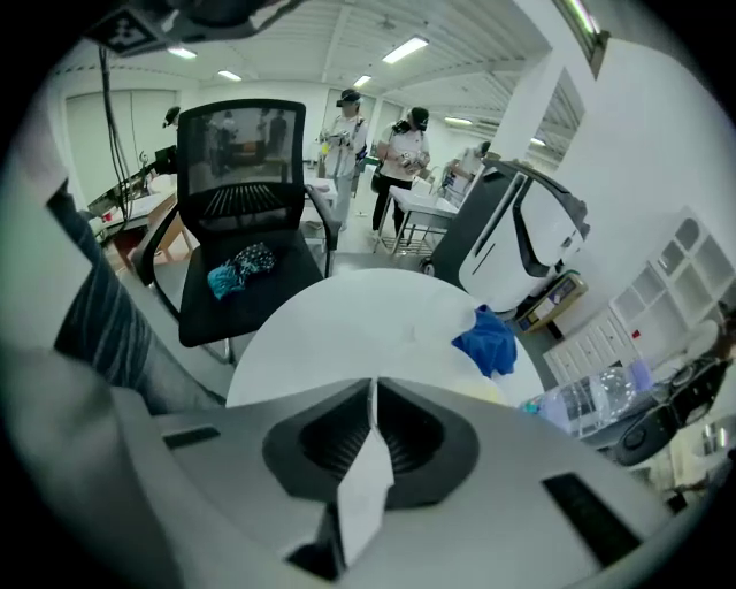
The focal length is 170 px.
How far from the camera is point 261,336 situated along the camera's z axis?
197 millimetres

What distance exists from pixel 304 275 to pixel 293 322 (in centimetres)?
37.7

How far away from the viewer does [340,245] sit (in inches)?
76.27

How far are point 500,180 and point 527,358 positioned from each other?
3.288 feet

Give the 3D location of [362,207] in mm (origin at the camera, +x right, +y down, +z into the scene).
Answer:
(-228, -1477, 2841)

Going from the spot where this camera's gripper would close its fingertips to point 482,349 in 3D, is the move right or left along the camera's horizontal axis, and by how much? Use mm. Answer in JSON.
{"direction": "right", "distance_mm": 161}

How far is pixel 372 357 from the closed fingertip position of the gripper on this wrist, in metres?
0.117

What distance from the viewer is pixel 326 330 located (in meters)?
0.229

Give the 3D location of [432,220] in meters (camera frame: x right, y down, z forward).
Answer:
(0.497, -0.626, 1.405)

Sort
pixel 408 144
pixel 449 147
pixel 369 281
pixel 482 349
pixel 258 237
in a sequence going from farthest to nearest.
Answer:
pixel 449 147
pixel 408 144
pixel 258 237
pixel 369 281
pixel 482 349

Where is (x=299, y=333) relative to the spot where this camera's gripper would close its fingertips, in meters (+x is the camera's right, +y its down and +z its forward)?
(-0.095, 0.002, 0.110)

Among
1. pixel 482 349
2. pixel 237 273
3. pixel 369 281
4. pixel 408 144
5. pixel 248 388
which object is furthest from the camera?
pixel 408 144

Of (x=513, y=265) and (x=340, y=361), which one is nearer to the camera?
(x=340, y=361)

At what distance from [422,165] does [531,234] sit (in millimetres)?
1299

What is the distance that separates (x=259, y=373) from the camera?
0.548 ft

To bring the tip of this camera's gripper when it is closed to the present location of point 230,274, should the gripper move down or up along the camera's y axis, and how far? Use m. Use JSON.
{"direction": "up", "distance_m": 0.105}

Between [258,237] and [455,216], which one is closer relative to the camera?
[258,237]

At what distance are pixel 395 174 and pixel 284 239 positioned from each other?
4.836ft

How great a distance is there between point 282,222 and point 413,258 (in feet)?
4.131

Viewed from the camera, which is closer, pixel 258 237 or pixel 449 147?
pixel 258 237

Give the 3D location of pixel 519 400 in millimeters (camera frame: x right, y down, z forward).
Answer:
(233, 177, 204)

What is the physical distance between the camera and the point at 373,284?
312 millimetres

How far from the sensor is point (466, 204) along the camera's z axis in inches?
39.95

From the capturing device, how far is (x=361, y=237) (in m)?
2.152

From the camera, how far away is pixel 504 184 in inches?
29.22

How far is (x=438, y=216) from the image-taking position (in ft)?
4.563

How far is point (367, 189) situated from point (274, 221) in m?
3.652
